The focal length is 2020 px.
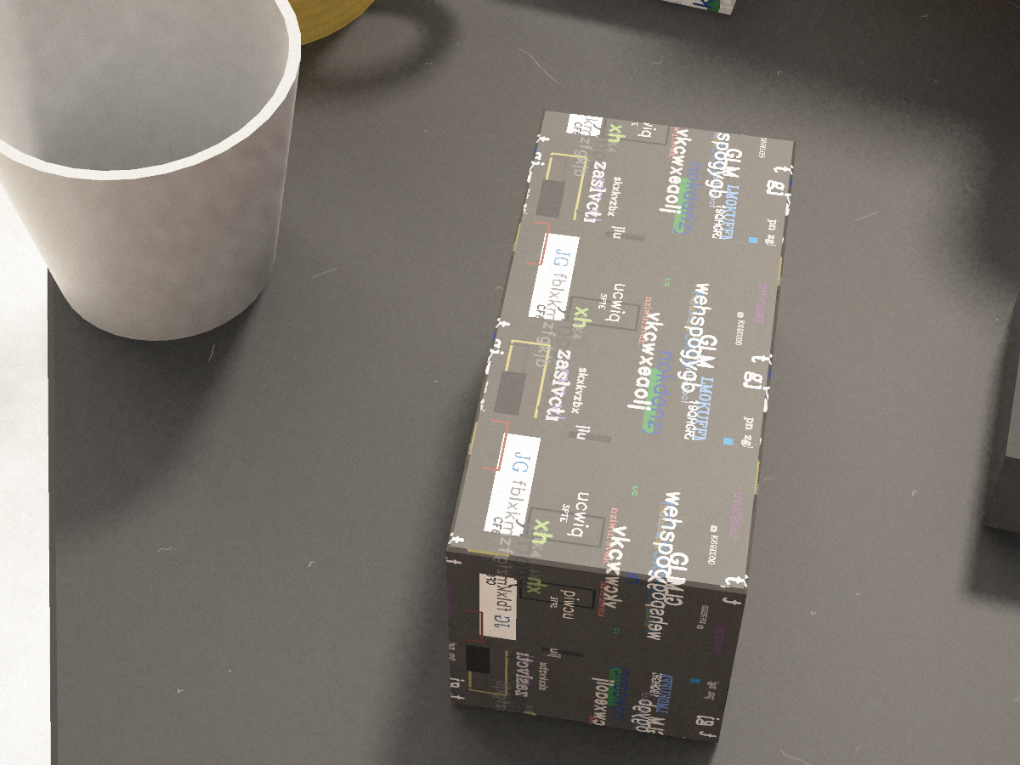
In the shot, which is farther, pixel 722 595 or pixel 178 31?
pixel 178 31

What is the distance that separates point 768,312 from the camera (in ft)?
1.500

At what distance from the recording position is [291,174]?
1.881 feet

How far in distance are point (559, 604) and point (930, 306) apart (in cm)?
17.0

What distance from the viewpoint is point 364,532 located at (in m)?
0.500

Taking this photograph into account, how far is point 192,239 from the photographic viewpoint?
1.633 ft

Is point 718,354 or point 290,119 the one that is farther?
point 290,119

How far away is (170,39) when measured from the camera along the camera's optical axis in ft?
1.762

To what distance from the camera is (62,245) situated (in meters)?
0.502

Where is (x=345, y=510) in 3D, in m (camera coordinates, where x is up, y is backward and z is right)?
(-0.032, -0.504, -0.041)

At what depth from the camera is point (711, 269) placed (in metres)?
0.465

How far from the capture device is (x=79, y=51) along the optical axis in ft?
1.748

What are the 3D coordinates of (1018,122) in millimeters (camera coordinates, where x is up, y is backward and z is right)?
(76, -588, 148)

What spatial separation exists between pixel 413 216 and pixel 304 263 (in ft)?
0.112

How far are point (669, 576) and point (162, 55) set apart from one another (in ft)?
0.720

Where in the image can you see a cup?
[145, 113]

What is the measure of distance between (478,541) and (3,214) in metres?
1.424

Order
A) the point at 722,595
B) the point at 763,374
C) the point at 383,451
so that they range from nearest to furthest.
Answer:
the point at 722,595 < the point at 763,374 < the point at 383,451
